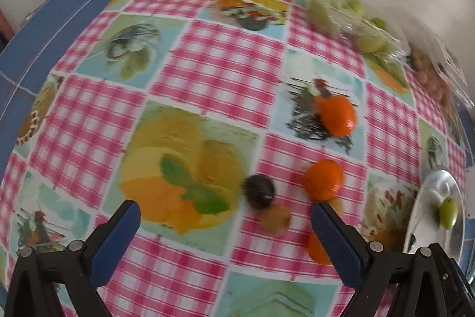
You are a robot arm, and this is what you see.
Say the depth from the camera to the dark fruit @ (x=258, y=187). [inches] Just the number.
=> 5.9
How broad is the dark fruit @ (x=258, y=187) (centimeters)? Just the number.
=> 2.3
